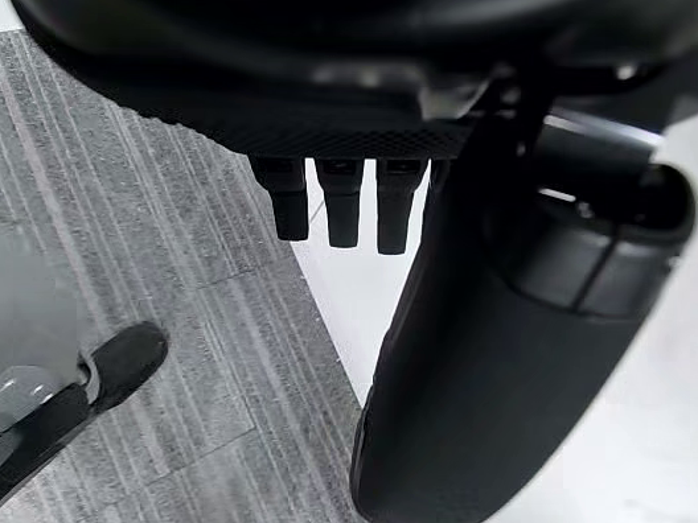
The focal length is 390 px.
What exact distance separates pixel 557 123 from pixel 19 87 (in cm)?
72.7

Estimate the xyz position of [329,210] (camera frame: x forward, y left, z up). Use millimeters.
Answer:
(159, 7, 20)

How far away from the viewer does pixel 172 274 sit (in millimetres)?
569

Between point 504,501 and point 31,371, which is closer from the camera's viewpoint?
point 504,501

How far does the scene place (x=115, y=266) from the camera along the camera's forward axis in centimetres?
54.9

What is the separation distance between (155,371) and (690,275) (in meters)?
0.569

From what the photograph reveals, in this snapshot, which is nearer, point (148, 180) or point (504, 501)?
point (504, 501)

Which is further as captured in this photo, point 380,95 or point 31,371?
point 31,371

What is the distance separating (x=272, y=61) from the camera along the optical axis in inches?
1.96

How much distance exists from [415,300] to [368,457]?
3.0 cm

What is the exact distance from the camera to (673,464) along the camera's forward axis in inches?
6.78

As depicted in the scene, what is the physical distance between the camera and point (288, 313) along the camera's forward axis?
602 millimetres

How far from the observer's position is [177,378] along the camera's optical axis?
1.776ft

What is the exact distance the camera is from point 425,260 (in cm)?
5.0

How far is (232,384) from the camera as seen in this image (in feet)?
1.829

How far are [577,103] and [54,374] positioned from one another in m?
0.246

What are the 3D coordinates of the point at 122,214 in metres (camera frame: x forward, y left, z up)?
(0.565, 0.310, 0.064)

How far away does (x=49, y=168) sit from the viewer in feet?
1.797

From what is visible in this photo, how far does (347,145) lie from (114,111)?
0.645 metres

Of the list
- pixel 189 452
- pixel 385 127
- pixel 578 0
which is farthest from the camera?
pixel 189 452

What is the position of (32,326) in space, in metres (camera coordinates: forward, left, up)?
(0.180, 0.139, -0.029)

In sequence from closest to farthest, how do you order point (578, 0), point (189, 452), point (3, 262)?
point (578, 0) < point (3, 262) < point (189, 452)

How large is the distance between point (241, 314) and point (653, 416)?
0.506 metres
